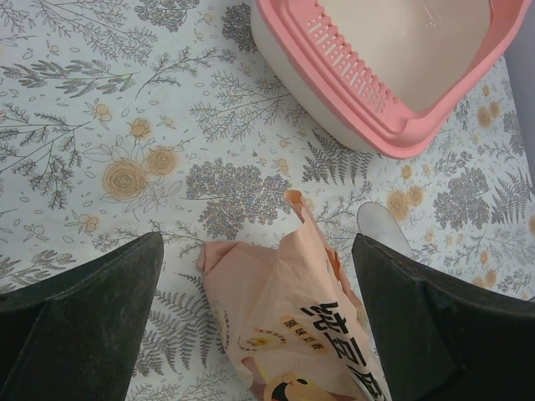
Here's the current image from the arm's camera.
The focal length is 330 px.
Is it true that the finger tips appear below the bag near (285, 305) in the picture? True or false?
false
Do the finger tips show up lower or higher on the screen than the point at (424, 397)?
higher
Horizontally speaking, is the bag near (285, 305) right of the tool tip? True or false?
true
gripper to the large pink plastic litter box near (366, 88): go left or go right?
right
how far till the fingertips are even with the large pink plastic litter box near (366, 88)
about 236 mm
